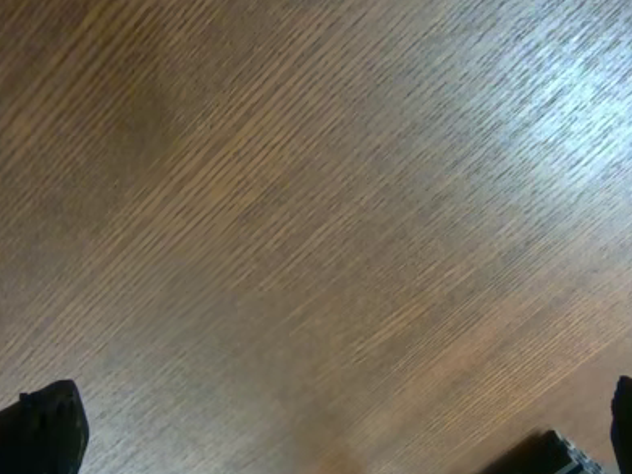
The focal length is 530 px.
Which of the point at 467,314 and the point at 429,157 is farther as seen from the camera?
the point at 467,314

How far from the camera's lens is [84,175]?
0.594 feet

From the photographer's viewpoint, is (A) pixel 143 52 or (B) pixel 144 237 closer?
(A) pixel 143 52

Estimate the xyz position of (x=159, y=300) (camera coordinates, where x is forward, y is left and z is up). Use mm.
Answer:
(211, 62, -25)

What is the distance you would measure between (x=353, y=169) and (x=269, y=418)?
0.433ft

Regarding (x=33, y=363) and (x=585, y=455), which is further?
(x=585, y=455)

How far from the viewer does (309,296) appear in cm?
22.0

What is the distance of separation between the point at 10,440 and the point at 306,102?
0.428 ft

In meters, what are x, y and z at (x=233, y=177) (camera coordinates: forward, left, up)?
(0.188, 0.029, 0.021)

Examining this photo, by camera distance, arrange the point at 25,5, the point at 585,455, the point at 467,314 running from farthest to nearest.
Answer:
1. the point at 585,455
2. the point at 467,314
3. the point at 25,5

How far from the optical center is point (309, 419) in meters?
0.259

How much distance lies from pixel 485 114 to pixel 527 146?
0.077 feet

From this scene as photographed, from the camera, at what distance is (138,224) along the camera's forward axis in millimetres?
193

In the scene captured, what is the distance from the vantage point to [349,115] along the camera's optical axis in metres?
0.182

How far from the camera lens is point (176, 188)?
188mm

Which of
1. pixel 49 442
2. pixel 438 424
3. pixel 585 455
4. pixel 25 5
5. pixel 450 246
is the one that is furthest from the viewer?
pixel 585 455

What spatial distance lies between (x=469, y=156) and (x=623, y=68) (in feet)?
0.209

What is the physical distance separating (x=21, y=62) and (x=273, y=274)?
0.112m

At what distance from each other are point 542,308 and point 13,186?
22.3 cm

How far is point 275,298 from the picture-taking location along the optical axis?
0.218 m

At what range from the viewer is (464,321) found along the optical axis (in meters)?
0.239

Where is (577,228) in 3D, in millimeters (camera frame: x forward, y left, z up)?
(220, -113, 3)

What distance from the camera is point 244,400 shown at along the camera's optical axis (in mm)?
246
